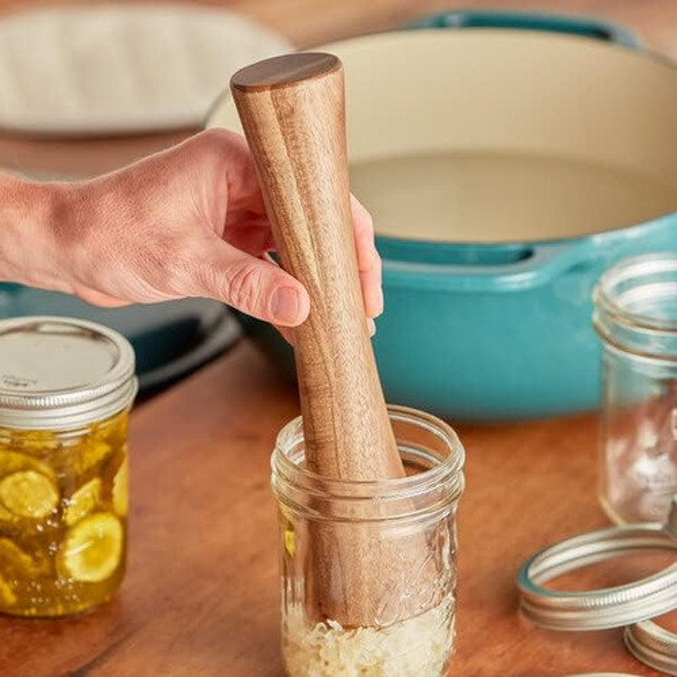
Query: Which is farther away in this picture, the pot handle grip located at (532, 25) or the yellow pickle slice located at (91, 549)?
[a] the pot handle grip [b] the yellow pickle slice
Result: [a] the pot handle grip
Query: What's the grasp width for the yellow pickle slice located at (91, 549)?
[a] 34 millimeters [b] 16 millimeters
Result: [a] 34 millimeters
Query: how far between the wooden tamper located at (332, 325) and the yellow pickle slice located at (91, 549)
[a] 170 millimeters [b] 312 millimeters
Result: [a] 170 millimeters
Query: Tell me how long the pot handle grip located at (532, 25) is, end to end.
[a] 237 millimeters [b] 140 millimeters
Result: [b] 140 millimeters
Query: Need to know how long the wooden tamper located at (332, 325) is before moving on.
[a] 234 millimeters [b] 108 millimeters [c] 159 millimeters
Result: [a] 234 millimeters
